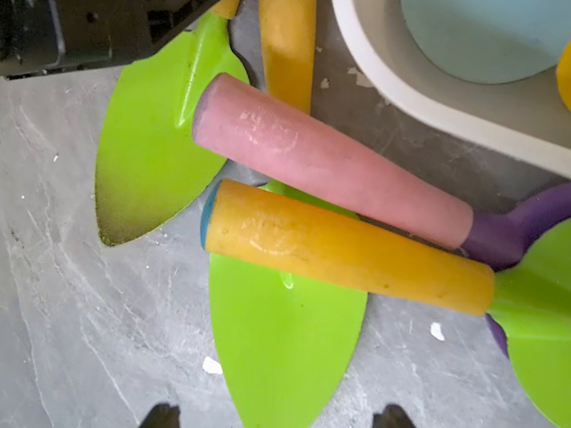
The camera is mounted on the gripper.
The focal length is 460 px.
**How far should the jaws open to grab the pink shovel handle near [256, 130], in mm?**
Roughly 22 millimeters.

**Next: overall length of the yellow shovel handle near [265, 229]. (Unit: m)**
Around 0.102 meters, longest side.

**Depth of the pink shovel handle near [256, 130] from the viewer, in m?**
Maybe 0.155 meters.

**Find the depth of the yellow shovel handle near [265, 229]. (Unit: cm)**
About 15.6 centimeters from the camera.

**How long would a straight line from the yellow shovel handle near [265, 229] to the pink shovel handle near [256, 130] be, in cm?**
Estimated: 3.2 centimeters.

